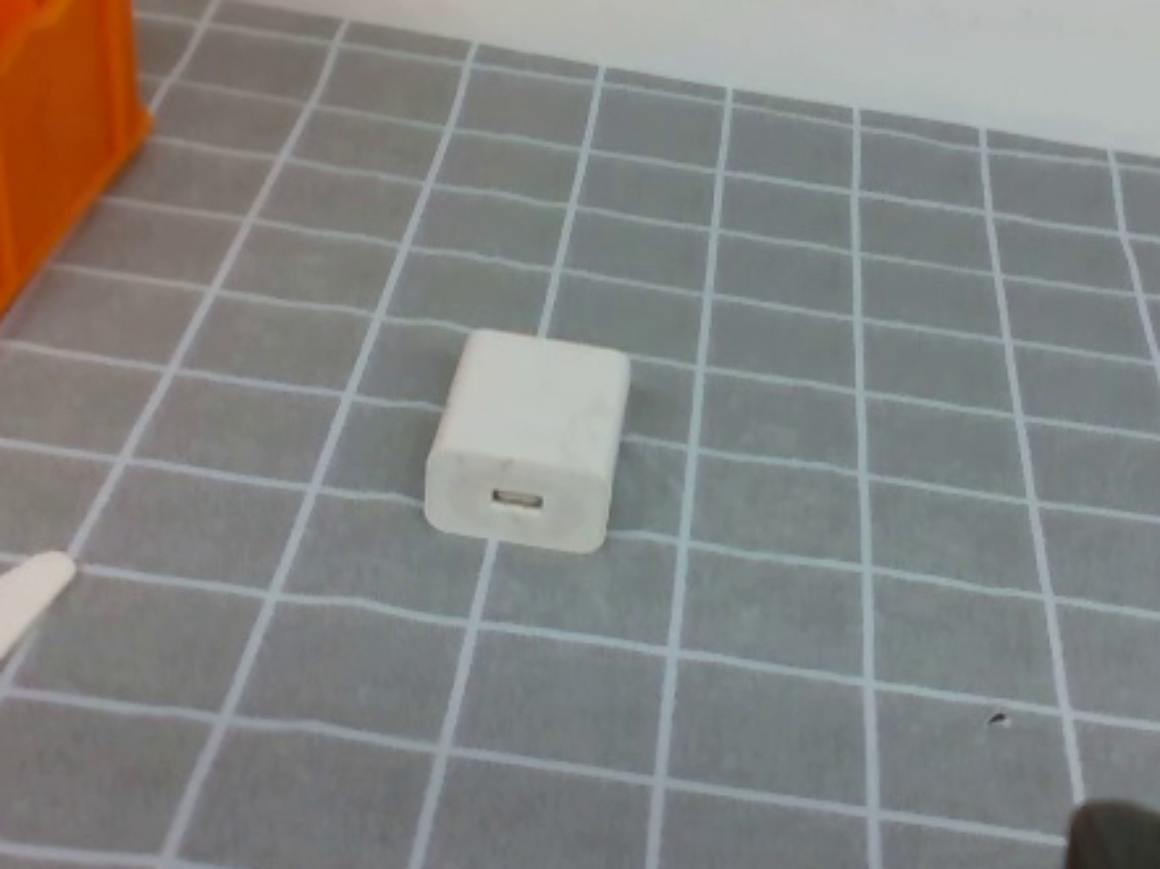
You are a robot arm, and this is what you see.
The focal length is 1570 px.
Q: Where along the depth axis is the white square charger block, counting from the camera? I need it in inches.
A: 15.4 in
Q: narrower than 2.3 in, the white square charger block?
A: yep
